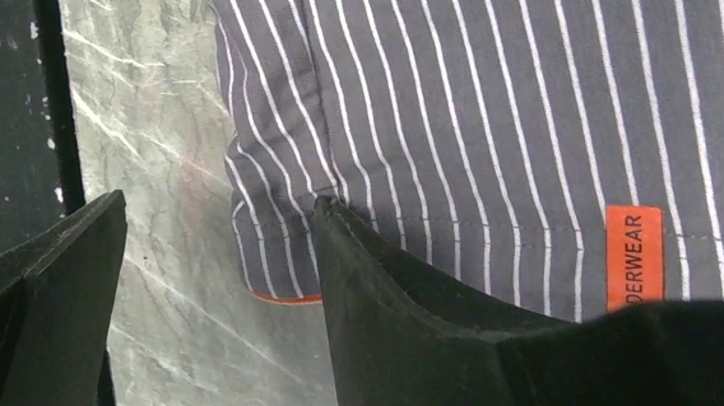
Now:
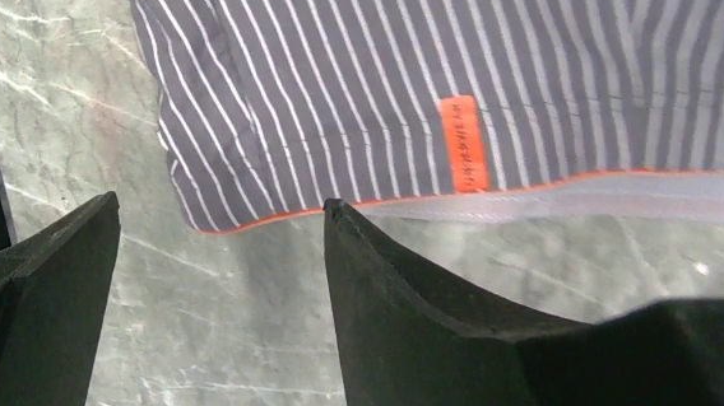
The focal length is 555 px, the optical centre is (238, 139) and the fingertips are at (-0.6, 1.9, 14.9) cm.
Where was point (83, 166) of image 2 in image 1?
[167, 227]
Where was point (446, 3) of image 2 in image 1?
[646, 71]
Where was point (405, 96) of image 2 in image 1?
[556, 190]
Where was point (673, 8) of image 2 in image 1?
out of view
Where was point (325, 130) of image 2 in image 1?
[431, 212]
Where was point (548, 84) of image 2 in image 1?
out of view
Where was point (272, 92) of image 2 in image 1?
[366, 151]
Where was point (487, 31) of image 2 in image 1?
[706, 121]
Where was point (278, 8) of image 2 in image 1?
[392, 46]
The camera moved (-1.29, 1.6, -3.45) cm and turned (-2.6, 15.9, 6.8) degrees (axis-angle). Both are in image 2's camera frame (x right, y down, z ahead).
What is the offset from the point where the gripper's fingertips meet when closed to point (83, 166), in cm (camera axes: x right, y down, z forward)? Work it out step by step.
In image 1: (167, 227)
Lens distortion: small
Corrected for the turn = (167, 227) rotated by (2.6, -15.9, -6.8) degrees = (12, 225)
Disparity in x = 12 − 83 = -71 px
Pixels from centre = 12 − 238 = -226 px
Depth = (focal length × move right − pixels from centre × move ahead) / disparity = (555 × (-1.29) − (-226) × (-3.45)) / (-71) = (-715.95 − 779.7) / (-71) = -1495.65 / (-71) = 21.1 cm
Right of the camera = (x − centre x) × depth / focal length = (83 − 238) × 21.1 / 555 = -5.9 cm
Down from the camera = (y − centre y) × depth / focal length = (166 − 139) × 21.1 / 555 = 1.0 cm
From the fingertips = (right, down, depth) − fingertips = (-5.9, 1.0, 21.1) − (-0.6, 1.9, 14.9) = (-5.3, -0.9, 6.2) cm
If I closed now, would that point be between the fingertips? no
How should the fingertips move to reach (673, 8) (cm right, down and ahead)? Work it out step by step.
In image 1: out of view, so can't triangulate
Depth by eye ≈ 15.2 cm
Right of the camera ≈ 12.1 cm
Down from the camera ≈ -3.7 cm
From the fingertips = (right, down, depth) − fingertips = (12.1, -3.7, 15.2) − (-0.6, 1.9, 14.9) = (12.7, -5.6, 0.3) cm
If I closed now, would that point be between the fingertips? no
